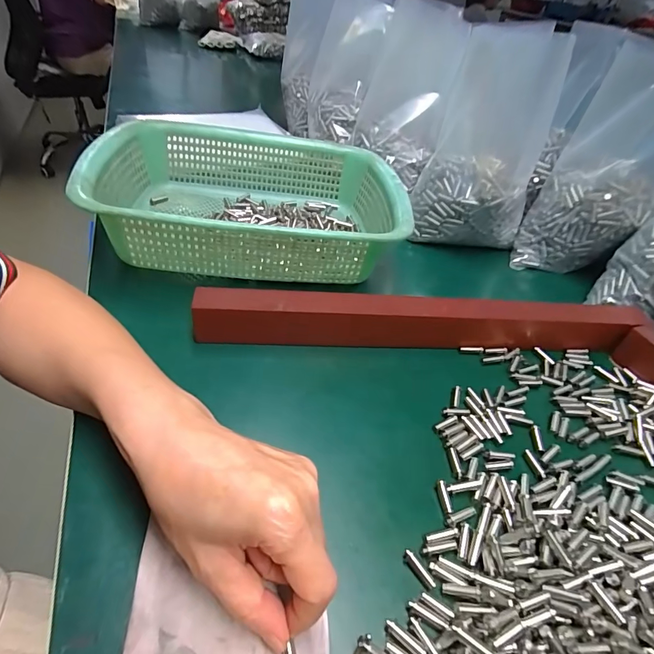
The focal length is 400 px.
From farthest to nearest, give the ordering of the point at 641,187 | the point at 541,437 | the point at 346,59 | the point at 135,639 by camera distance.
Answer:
1. the point at 346,59
2. the point at 641,187
3. the point at 541,437
4. the point at 135,639

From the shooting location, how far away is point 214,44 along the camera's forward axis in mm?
1211

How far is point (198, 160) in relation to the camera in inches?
19.01

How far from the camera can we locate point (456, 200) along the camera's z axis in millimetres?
449

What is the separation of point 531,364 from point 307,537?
0.27 metres

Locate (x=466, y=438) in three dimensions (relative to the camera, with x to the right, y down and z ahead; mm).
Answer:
(99, 79, 284)

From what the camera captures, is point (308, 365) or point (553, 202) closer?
point (308, 365)

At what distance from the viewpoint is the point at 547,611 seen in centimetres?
20.1

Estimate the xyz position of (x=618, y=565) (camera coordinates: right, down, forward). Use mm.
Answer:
(160, 131, 221)

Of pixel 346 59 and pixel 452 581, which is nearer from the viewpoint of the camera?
pixel 452 581

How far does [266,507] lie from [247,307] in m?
0.17

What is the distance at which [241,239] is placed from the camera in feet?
1.12

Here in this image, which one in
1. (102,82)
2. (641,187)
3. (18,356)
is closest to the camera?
(18,356)

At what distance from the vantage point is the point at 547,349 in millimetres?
374

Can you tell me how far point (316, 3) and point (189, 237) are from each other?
526 mm

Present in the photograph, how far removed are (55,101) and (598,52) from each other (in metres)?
2.42

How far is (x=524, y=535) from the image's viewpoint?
0.749 ft

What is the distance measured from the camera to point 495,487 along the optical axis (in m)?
0.26

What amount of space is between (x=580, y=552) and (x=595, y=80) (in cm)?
47.6

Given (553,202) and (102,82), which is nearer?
(553,202)

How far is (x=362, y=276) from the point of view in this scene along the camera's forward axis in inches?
15.78

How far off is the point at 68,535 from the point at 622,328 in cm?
43.6

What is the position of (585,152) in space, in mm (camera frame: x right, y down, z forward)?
(281, -189, 437)
